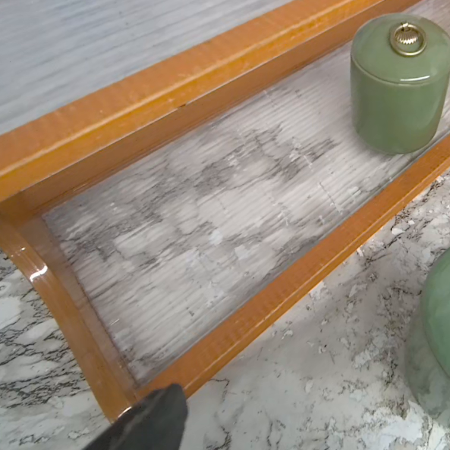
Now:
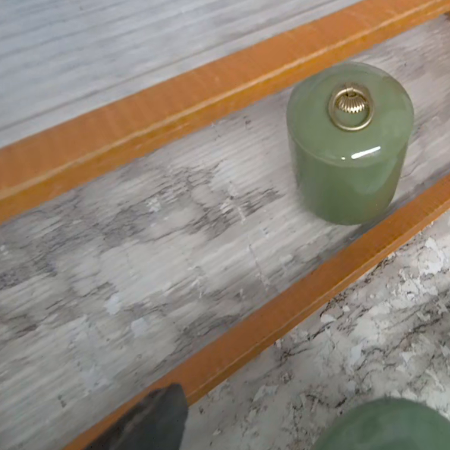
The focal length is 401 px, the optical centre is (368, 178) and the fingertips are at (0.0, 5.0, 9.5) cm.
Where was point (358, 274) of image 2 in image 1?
[417, 192]
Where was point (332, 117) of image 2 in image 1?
[393, 46]
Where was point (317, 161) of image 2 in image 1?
[382, 86]
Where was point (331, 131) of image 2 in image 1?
[393, 57]
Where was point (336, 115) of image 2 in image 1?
[396, 45]
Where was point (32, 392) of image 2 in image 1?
[163, 307]
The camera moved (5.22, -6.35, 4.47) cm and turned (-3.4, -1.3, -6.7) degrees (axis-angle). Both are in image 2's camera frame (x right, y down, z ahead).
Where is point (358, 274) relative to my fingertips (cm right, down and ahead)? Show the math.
Same point in image 1: (417, 192)
Lens distortion: small
Corrected for the turn = (417, 192) rotated by (3.4, 1.3, 6.7) degrees = (426, 174)
Shift in y = 174 − 274 = -100 px
Pixels from centre = 174 − 178 = -4 px
Depth = (focal length × move down − pixels from centre × move ahead) / shift = (401 × (-6.35) − (-4) × 4.47) / (-100) = (-2546.35 − (-17.88)) / (-100) = -2528.47 / (-100) = 25.3 cm
Right of the camera ≈ -0.6 cm
Down from the camera ≈ 5.7 cm
Offset = (right, down, depth) − fingertips = (-0.6, 5.7, 25.3) − (0.0, 5.0, 9.5) = (-0.6, 0.7, 15.8) cm
Between the fingers? no
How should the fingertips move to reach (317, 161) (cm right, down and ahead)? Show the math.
Same point in image 1: (382, 86)
Lens distortion: small
Corrected for the turn = (382, 86) rotated by (3.4, 1.3, 6.7) degrees = (404, 63)
Shift in y = 63 − 161 = -98 px
Pixels from centre = 63 − 178 = -115 px
Depth = (focal length × move down − pixels from centre × move ahead) / shift = (401 × (-6.35) − (-115) × 4.47) / (-98) = (-2546.35 − (-514.05)) / (-98) = -2032.3 / (-98) = 20.7 cm
Right of the camera = (x − centre x) × depth / focal length = (317 − 368) × 20.7 / 401 = -2.6 cm
Down from the camera = (y − centre y) × depth / focal length = (161 − 178) × 20.7 / 401 = -0.9 cm
Offset = (right, down, depth) − fingertips = (-2.6, -0.9, 20.7) − (0.0, 5.0, 9.5) = (-2.6, -5.9, 11.2) cm
Between the fingers? no
